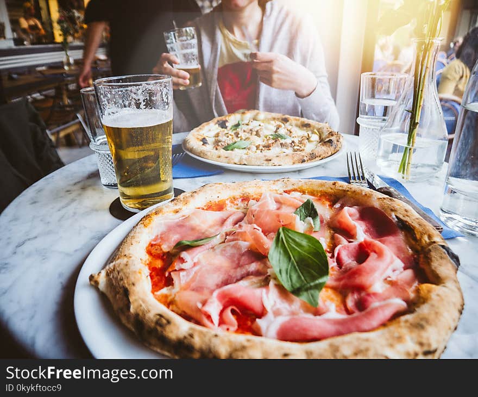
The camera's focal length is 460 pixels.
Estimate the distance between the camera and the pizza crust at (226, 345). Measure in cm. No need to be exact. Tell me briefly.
Roughly 36 centimeters.

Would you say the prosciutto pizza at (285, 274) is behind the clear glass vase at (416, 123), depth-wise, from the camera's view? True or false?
False

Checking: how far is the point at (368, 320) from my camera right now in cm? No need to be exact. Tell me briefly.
Roughly 38 centimeters from the viewpoint.

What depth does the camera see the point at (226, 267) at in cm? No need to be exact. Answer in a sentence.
It's roughly 44 centimeters from the lens.

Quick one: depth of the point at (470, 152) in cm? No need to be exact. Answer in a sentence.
The camera is 52 centimeters from the point at (470, 152).

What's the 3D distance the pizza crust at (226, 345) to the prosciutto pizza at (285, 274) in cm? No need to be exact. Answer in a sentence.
The distance is about 8 centimeters.

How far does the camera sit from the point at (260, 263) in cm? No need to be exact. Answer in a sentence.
It's about 45 centimeters away.

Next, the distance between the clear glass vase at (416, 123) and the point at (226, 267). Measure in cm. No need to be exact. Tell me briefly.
Looks like 35 centimeters.

